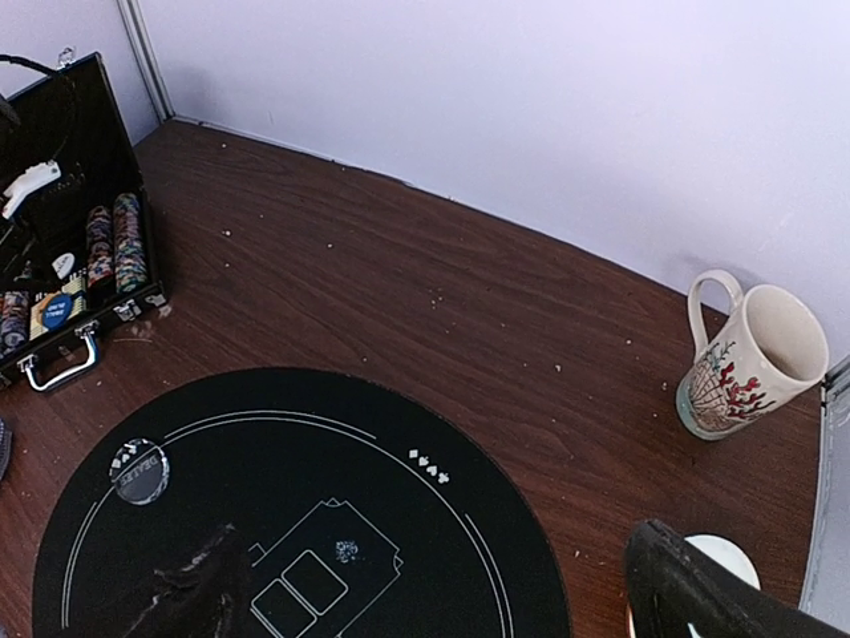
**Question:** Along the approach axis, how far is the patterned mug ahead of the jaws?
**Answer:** 169 mm

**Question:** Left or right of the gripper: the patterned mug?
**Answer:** Right

